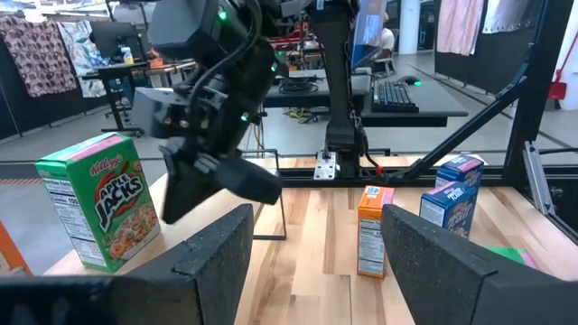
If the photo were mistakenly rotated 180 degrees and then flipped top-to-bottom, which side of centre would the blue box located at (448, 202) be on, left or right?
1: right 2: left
2: left
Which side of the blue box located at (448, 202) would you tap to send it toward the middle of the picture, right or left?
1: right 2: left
1: right
